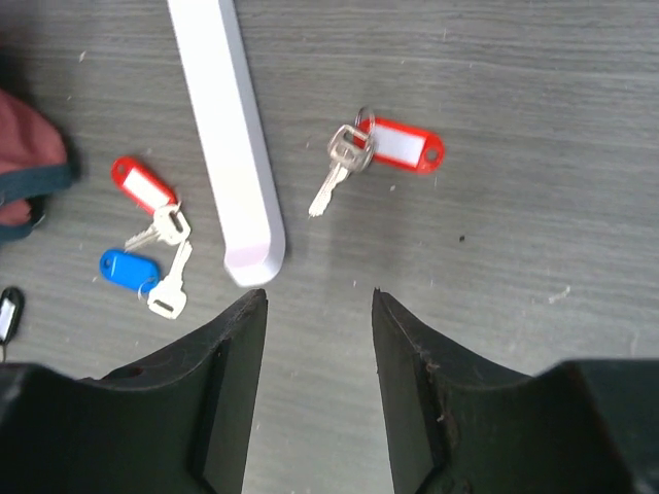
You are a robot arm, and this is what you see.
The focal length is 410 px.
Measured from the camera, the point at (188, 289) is 10.3in away.
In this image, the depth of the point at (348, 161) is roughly 8.6in.
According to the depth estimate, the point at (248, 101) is 8.6in from the camera.
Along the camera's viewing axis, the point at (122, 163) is 9.8in out.
